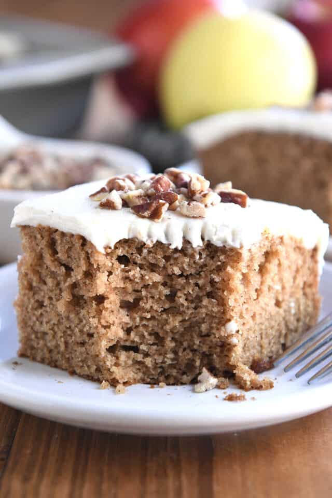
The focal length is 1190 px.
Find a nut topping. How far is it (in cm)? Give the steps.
Location: (166, 194)
Edge pixels: (91, 194), (247, 195)
Span in the image = √((247 - 91)² + (195 - 194)²) = 156 px
Real span ≈ 4.2 cm
Distance = focal length · real span / span in the image = 1190 · 4.2 / 156 = 32.0 cm
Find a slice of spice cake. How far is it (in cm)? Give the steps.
Location: (165, 277)
Edge pixels: (19, 282), (318, 275)
Span in the image = √((318 - 19)² + (282 - 275)²) = 299 px
Real span ≈ 7.9 cm
Distance = focal length · real span / span in the image = 1190 · 7.9 / 299 = 31.4 cm
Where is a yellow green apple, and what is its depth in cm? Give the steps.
Location: (235, 67)
Edge pixels: (159, 82), (310, 51)
Span in the image = √((310 - 159)² + (82 - 51)²) = 154 px
Real span ≈ 7.1 cm
Distance = focal length · real span / span in the image = 1190 · 7.1 / 154 = 54.9 cm
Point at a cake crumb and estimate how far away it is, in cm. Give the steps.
Location: (251, 379)
Edge pixels: (234, 372), (272, 387)
Span in the image = √((272 - 234)² + (387 - 372)²) = 41 px
Real span ≈ 1.1 cm
Distance = focal length · real span / span in the image = 1190 · 1.1 / 41 = 31.9 cm
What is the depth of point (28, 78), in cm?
51.8
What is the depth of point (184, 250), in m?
0.310
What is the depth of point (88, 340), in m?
0.315
